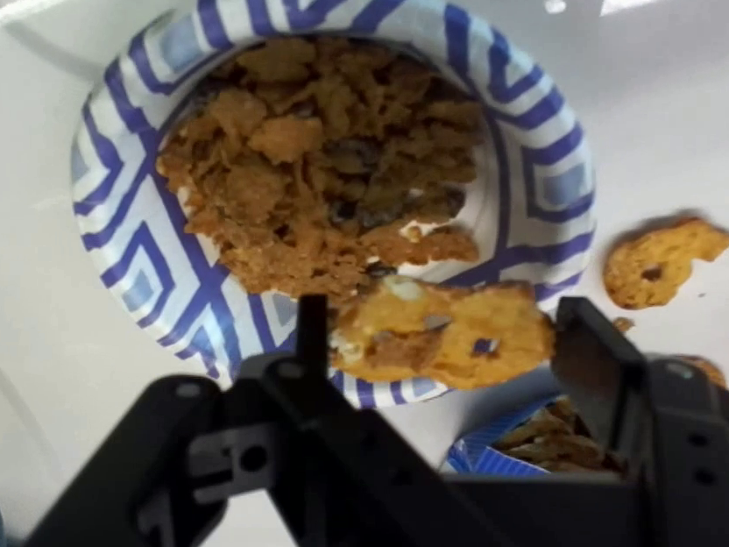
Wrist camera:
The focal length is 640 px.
The additional distance from the camera to the spot at (618, 209), beyond the spot at (183, 463), is 0.116 metres.
The additional distance from the camera to the spot at (104, 366), beyond the orange-brown chip near (493, 330), is 0.137 metres.
The additional distance from the camera to the spot at (569, 169), beyond the spot at (476, 46), is 0.022 metres.
The additional distance from the camera to the spot at (380, 71), beyond the spot at (116, 436), is 0.074 metres.
The vector from the spot at (116, 436) to the spot at (569, 169) has a length of 0.123 metres.
The direct distance between the spot at (618, 209) and the orange-brown chip near (493, 330) works out to 0.083 metres.
